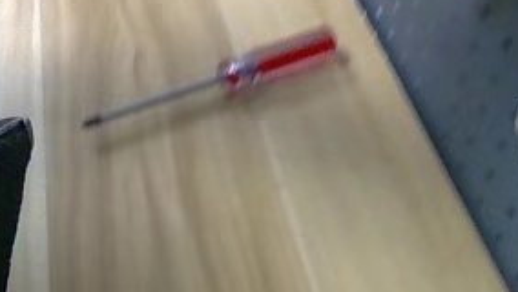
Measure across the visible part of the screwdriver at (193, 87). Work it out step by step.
Actual size ~ 18.2 cm
Edge pixels: (82, 125), (336, 40)
Size in pixels = sqrt((336 - 82)**2 + (125 - 40)**2) = 268 px
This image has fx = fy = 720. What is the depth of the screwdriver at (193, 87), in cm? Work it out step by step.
Distance = focal length * actual size / size in pixels = 720 * 18.2 / 268 = 48.9 cm
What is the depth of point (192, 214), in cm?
40.7
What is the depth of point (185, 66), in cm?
49.1
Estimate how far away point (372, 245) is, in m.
0.393
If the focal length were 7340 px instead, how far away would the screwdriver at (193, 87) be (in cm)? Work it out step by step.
Distance = focal length * actual size / size in pixels = 7340 * 18.2 / 268 = 498.5 cm
